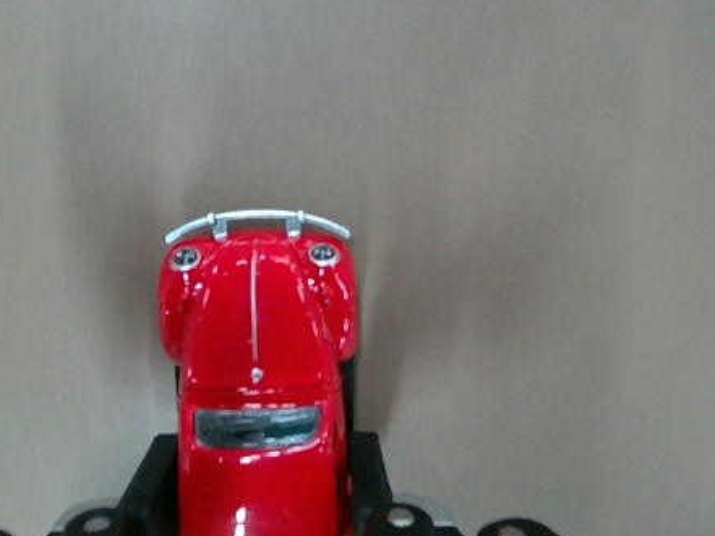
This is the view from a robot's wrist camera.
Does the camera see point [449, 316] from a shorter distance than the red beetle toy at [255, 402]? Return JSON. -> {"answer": false}
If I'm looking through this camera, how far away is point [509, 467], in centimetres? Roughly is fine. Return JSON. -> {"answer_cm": 17}
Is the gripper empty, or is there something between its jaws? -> Something is between them
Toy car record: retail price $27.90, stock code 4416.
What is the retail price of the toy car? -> The toy car's retail price is $27.90.
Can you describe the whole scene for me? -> A glossy red toy car with rounded fenders, two round headlights and a silver bumper points toward the top of the view. Black gripper parts with round metal fasteners sit on either side of it at the bottom edge. The surface behind is plain and greyish-beige, with soft shadows and nothing else on it.
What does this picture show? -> A shiny red toy car with a silver bumper is seen from above, between black gripper parts on a plain greyish surface.
